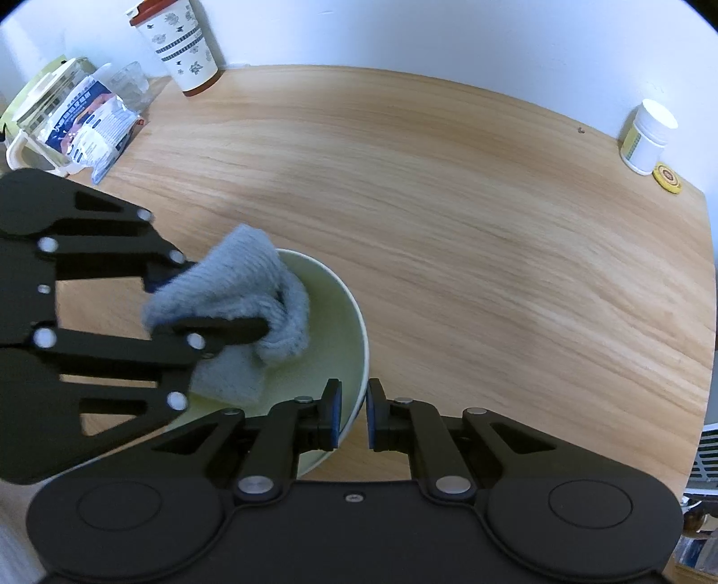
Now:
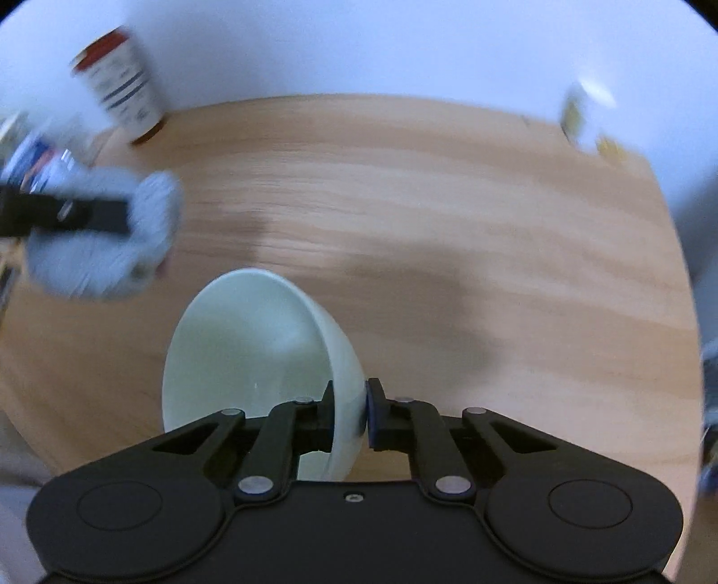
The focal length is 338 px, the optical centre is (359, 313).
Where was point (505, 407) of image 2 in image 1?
hidden
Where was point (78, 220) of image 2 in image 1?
moved
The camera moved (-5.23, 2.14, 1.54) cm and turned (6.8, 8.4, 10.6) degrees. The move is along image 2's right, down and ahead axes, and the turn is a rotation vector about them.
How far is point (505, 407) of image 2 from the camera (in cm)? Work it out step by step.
Same point in image 1: hidden, so can't triangulate
Depth ~ 16.9 cm
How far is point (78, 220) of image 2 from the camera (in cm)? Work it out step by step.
Same point in image 1: it moved, so can't triangulate
Depth ~ 10.7 cm
